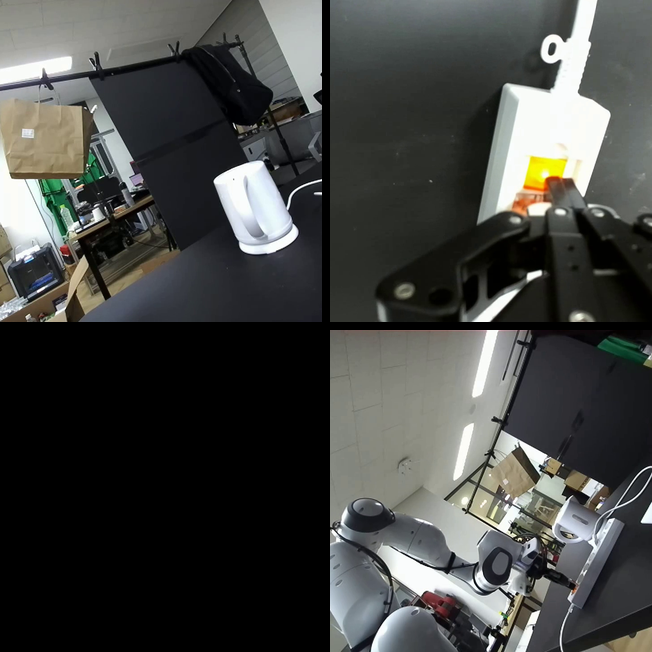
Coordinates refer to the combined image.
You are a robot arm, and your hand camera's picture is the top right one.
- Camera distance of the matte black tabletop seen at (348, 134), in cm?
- Approx. 18.4 centimetres.
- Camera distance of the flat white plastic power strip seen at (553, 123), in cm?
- Approx. 16.4 centimetres.
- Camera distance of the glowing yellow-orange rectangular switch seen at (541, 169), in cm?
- Approx. 17.5 centimetres.
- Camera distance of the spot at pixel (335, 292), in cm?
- Approx. 22.6 centimetres.
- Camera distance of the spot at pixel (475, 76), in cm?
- Approx. 18.3 centimetres.
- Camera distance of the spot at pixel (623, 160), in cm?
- Approx. 22.5 centimetres.
